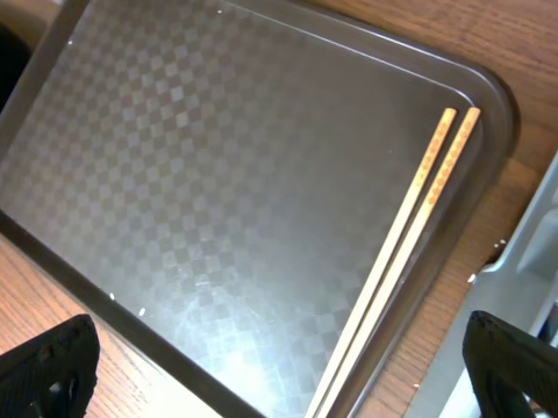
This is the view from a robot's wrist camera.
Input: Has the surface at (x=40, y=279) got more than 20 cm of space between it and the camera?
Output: yes
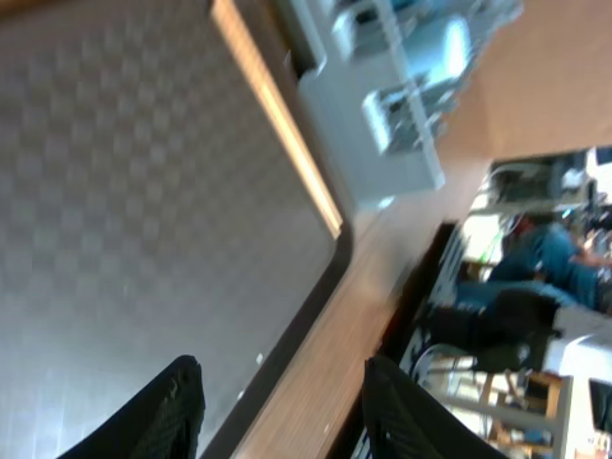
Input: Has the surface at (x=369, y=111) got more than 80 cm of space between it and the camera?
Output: no
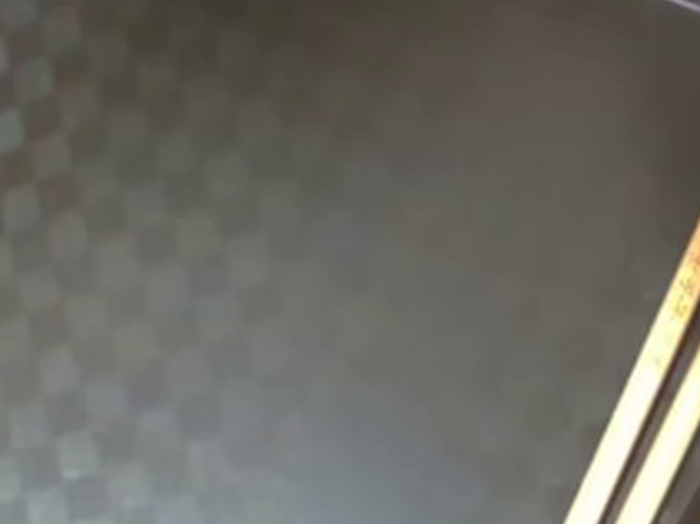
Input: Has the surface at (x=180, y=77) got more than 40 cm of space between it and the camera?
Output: no
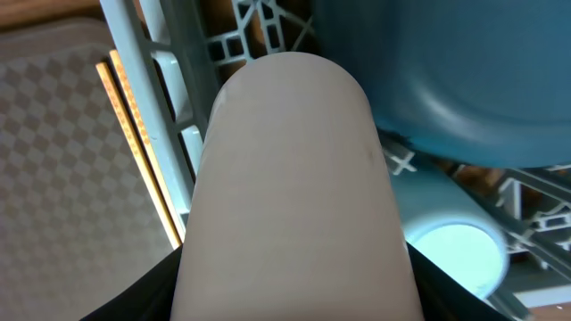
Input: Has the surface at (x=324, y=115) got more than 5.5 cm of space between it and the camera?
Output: yes
